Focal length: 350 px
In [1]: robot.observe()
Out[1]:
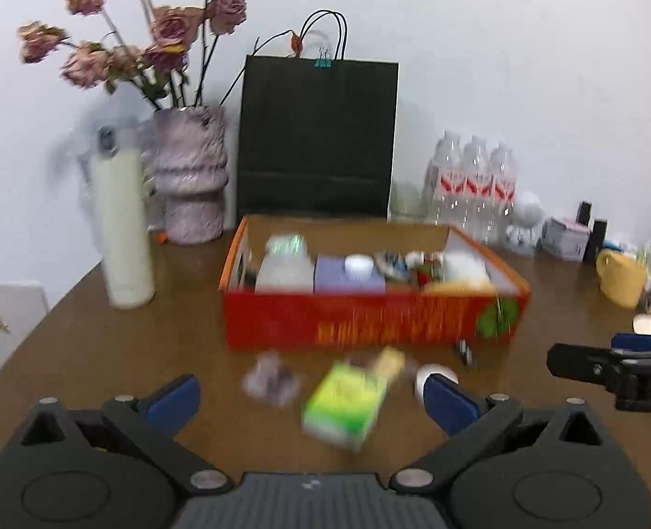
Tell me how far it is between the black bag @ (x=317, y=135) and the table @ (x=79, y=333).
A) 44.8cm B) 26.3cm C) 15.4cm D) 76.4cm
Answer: A) 44.8cm
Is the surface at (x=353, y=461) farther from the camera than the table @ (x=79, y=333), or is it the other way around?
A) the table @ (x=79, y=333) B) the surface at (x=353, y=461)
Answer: A) the table @ (x=79, y=333)
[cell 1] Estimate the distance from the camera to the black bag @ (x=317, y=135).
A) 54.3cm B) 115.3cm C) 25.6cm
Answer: A) 54.3cm
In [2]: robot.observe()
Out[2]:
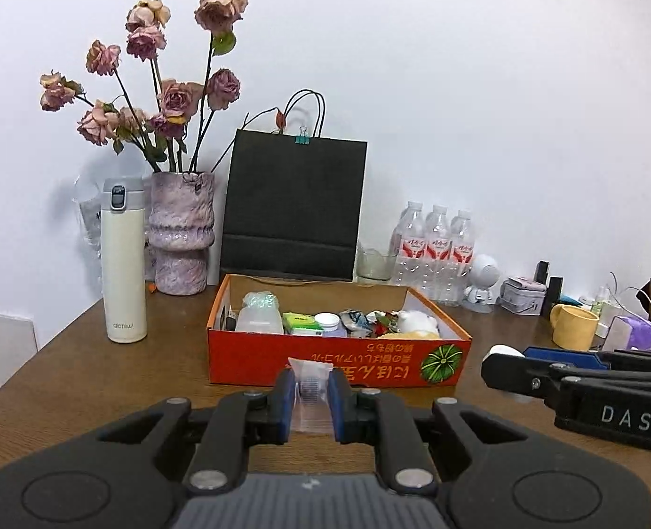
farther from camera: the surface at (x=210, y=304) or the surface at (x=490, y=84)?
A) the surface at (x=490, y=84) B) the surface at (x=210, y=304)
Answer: A) the surface at (x=490, y=84)
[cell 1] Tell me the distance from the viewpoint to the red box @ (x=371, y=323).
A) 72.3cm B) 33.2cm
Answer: B) 33.2cm
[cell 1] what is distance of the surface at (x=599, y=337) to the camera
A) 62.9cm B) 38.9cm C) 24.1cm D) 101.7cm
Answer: B) 38.9cm
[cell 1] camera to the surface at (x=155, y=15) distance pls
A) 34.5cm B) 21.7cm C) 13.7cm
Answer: A) 34.5cm
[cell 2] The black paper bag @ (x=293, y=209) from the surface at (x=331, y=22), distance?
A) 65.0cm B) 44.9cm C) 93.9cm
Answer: B) 44.9cm
